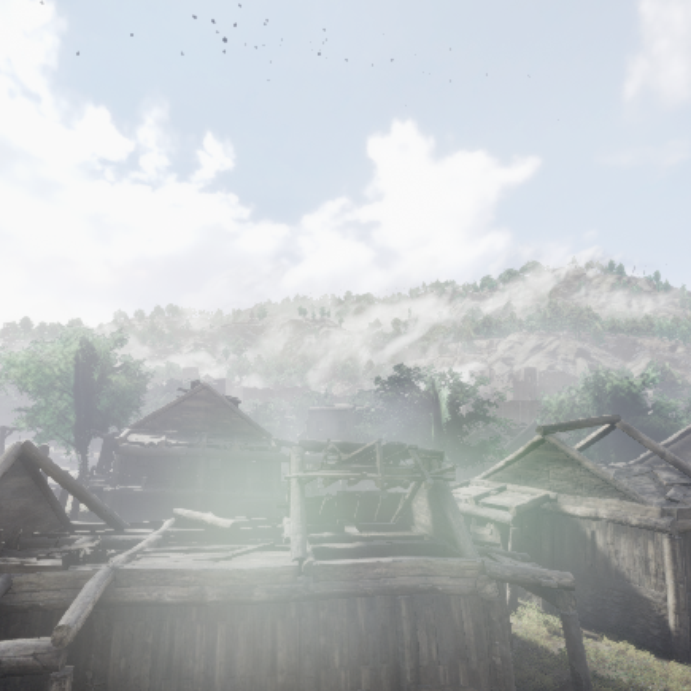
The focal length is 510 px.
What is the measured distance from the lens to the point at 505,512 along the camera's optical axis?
68.1 feet

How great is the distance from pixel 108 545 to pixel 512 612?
15.2 meters

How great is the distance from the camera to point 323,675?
1162cm

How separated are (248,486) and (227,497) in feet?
8.52

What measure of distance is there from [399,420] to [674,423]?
2027cm

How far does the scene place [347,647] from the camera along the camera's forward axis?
466 inches

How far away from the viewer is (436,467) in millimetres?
17106

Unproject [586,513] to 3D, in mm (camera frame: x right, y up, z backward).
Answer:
(9460, -6739, -19870)

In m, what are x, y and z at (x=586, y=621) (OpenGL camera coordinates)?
(9.33, -10.82, -19.32)

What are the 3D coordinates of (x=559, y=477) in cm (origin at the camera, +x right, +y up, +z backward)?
(894, -565, -2122)

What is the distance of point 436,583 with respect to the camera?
12435 mm

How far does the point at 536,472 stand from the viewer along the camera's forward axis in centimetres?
2221

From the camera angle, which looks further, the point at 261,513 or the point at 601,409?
the point at 601,409

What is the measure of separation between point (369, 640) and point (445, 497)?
5036mm

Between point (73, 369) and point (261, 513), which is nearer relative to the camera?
point (261, 513)

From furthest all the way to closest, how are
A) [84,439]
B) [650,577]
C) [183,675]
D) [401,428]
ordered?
[84,439]
[401,428]
[650,577]
[183,675]

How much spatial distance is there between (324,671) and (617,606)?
12.7 m

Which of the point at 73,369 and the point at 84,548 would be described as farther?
the point at 73,369

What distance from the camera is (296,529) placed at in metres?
13.6

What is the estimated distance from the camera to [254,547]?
13982 millimetres

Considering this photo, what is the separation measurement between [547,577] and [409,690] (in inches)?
175

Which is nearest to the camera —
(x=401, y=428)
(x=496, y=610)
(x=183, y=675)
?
(x=183, y=675)

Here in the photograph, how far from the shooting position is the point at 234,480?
30.7 meters
